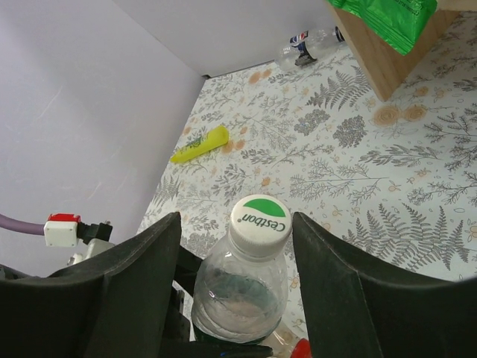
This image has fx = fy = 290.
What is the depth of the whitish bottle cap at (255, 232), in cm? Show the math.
Real size ≈ 3.3 cm
Opposite edges: (245, 254), (273, 197)
Apparent size = √((273 − 245)² + (254 − 197)²) = 64 px
Distance from the camera = focal length × real size / apparent size = 290 × 3.3 / 64 = 15.0 cm
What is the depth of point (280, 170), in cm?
56.5
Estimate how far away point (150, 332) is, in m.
0.099
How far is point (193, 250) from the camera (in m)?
0.635
